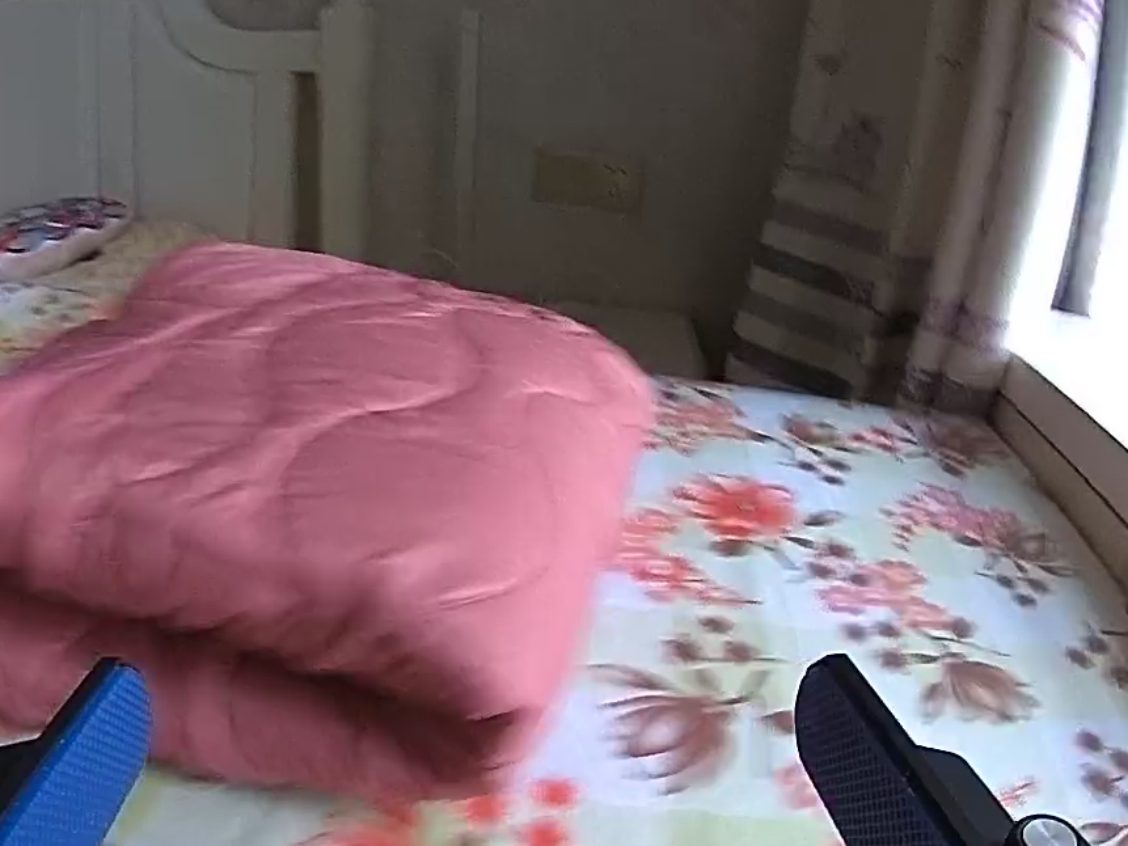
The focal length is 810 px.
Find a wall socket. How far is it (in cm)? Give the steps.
Pixel: (573, 181)
Edges: (534, 173), (641, 190)
Span in the image = √((641 − 534)² + (190 − 173)²) = 108 px
Actual span ≈ 17.4 cm
Depth = focal length × actual span / span in the image = 810 × 17.4 / 108 = 130.5 cm
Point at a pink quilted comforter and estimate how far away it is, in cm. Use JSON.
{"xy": [325, 494], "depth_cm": 23.4}
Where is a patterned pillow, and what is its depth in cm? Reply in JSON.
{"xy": [34, 240], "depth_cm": 106.7}
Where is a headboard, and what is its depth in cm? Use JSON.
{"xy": [41, 62], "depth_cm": 126.2}
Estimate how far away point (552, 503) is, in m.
0.265
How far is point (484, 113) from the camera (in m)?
1.220
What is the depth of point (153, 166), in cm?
132.2
